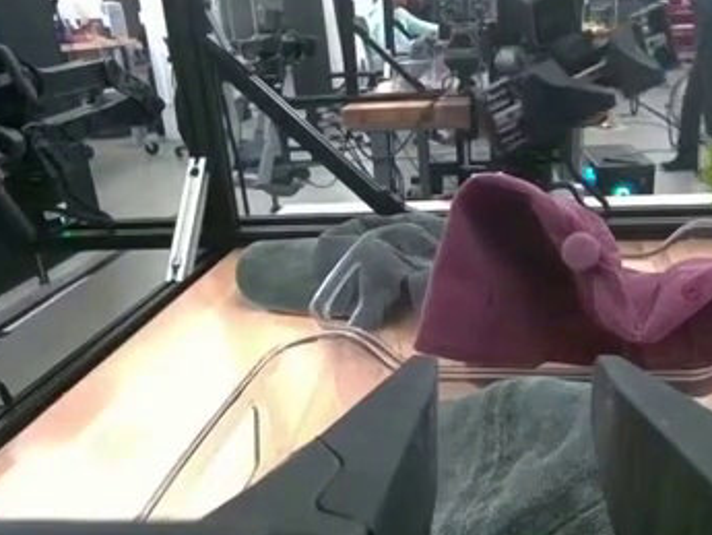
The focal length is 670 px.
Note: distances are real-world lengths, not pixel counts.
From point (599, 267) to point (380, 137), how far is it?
6.797ft

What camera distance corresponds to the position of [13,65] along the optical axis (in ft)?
2.77

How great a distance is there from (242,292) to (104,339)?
126 millimetres

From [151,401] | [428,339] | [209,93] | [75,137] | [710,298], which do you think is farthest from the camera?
[75,137]

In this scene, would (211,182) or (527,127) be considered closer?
(527,127)

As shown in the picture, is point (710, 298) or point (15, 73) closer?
point (710, 298)

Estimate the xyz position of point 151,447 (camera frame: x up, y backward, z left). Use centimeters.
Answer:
(-11.5, -44.5, 12.8)

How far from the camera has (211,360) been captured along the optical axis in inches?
21.86

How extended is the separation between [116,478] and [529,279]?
27.5 cm

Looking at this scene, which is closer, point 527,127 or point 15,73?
point 527,127

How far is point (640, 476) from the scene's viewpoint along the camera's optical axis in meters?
0.08

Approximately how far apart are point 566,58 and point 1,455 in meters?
0.51

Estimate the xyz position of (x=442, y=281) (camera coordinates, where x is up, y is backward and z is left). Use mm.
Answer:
(-7, -321, -43)

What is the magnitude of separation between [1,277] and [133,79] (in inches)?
117.94

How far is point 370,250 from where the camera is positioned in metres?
0.59

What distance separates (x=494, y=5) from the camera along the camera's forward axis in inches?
23.75

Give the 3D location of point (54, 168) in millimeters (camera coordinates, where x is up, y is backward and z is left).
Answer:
(123, -899, 371)

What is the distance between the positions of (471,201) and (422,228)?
38.0 centimetres

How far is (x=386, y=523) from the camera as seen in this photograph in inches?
2.54

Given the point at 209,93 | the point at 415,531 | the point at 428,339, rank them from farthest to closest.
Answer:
the point at 209,93, the point at 428,339, the point at 415,531

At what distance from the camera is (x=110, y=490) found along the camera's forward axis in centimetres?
40.4

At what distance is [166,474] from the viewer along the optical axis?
1.350ft

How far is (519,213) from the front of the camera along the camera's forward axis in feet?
1.01
